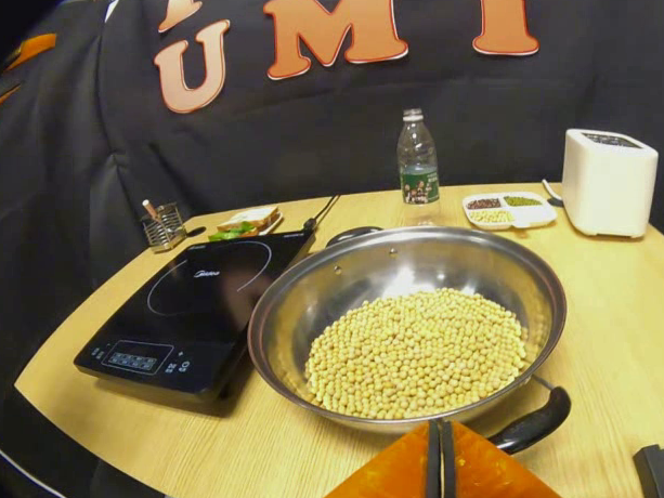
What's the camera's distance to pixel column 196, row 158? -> 40.4 inches
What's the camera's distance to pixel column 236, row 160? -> 39.2 inches
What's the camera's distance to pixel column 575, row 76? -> 24.7 inches
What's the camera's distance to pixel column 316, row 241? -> 26.1 inches
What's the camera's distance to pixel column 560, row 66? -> 24.9 inches
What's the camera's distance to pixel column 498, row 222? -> 20.5 inches
